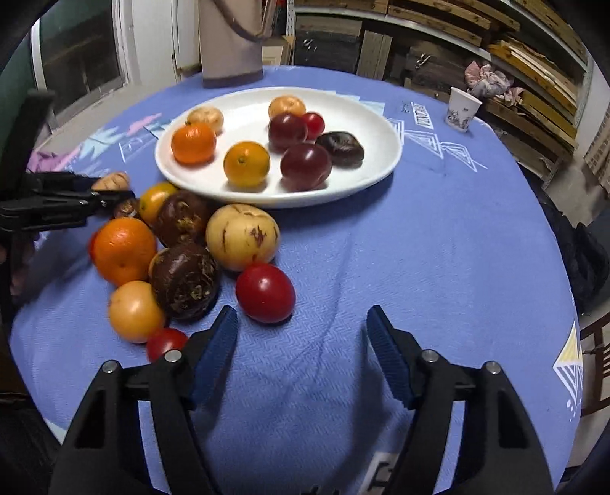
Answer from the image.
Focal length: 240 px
Quick check: how far is the spot at pixel <172, 95> from the spot at pixel <185, 194>?
(A) 907mm
(B) 489mm
(C) 264mm
(D) 1681mm
B

What's the z-distance of the spot at pixel <172, 95> from the camera?
(A) 859mm
(B) 408mm
B

Estimate the distance from the camera to the spot at pixel <311, 401>.
(A) 182mm
(B) 103mm
B

What's the camera depth reading for the spot at pixel <203, 361>?
(A) 152mm
(B) 70mm
(C) 32mm
(D) 330mm
B

